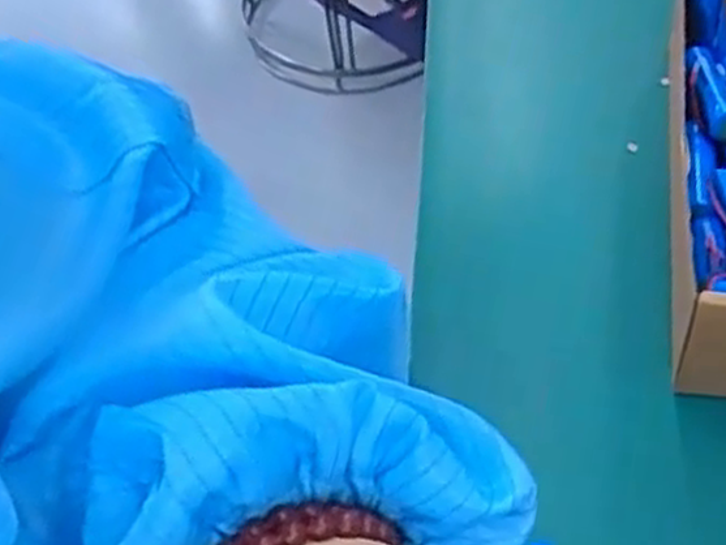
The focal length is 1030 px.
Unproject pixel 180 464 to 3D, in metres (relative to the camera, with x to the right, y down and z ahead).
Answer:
(-0.034, 0.037, 0.209)

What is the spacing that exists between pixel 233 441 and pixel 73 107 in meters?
0.14

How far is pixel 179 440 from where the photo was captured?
213 mm

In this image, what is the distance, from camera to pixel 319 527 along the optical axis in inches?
8.65

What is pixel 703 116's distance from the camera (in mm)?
383

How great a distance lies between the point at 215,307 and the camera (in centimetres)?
24.6

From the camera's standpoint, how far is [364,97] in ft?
5.18

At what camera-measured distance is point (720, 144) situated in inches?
15.03

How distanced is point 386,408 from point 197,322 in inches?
1.92

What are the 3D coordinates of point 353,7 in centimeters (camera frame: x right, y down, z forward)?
(-1.2, -39.1, 151.7)

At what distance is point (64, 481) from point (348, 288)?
81mm

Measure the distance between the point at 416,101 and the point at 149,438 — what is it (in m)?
1.34

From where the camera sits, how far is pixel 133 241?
29.4cm

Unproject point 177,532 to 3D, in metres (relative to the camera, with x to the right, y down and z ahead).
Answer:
(-0.035, 0.050, 0.210)

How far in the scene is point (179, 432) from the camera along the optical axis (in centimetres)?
21.4

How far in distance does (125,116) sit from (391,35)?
1.23 metres

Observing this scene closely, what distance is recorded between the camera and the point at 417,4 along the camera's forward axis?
146.7 centimetres
